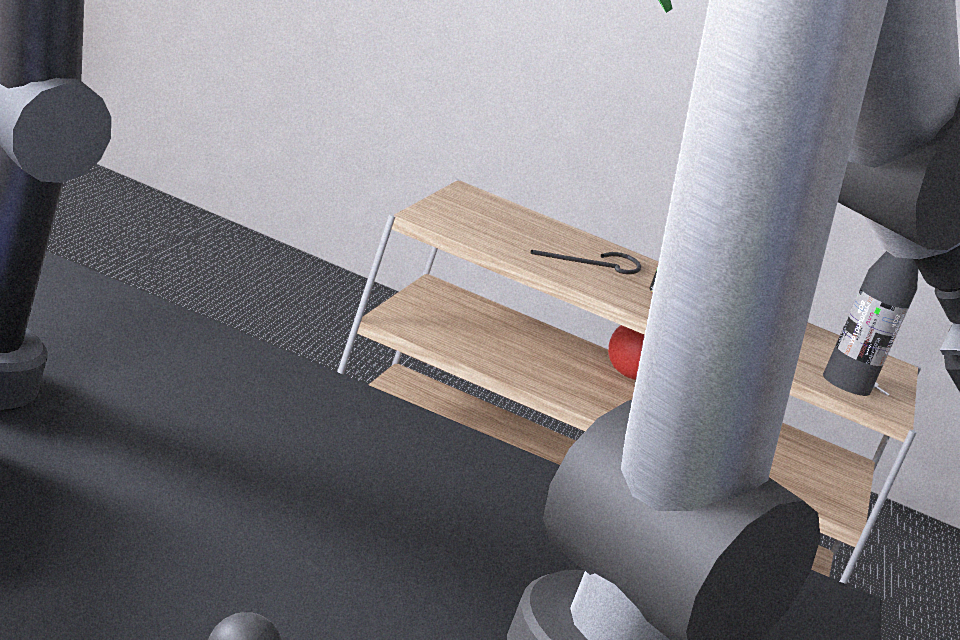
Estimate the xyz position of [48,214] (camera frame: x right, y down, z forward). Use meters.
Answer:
(-0.268, -0.066, 1.012)

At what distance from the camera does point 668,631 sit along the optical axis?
903mm

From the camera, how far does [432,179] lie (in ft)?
12.80

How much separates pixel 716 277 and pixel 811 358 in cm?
120.8

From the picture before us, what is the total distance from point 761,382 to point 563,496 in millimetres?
148

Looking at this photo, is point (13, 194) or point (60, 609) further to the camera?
point (13, 194)

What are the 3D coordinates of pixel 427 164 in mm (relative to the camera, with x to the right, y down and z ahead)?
(-125, -372, 3895)

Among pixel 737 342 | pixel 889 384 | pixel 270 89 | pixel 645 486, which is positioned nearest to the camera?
pixel 737 342

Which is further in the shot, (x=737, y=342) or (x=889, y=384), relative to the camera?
(x=889, y=384)

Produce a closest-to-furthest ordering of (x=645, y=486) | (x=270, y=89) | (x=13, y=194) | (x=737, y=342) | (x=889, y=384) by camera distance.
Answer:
1. (x=737, y=342)
2. (x=645, y=486)
3. (x=13, y=194)
4. (x=889, y=384)
5. (x=270, y=89)

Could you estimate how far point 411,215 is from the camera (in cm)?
199.3

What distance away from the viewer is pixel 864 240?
11.993ft

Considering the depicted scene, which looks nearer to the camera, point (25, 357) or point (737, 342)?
point (737, 342)

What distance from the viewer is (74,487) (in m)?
0.98

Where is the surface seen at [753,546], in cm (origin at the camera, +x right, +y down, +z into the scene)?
(14.9, 12.3, 88.7)

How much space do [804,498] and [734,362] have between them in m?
1.16

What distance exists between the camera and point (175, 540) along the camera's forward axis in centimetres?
96.2

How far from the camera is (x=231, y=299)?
3575 millimetres

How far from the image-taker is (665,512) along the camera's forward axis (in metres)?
0.89

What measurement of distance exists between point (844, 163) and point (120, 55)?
11.350 ft

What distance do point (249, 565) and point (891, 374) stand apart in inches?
49.77

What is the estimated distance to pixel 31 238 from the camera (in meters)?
1.01

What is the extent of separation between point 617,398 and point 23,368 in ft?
3.70
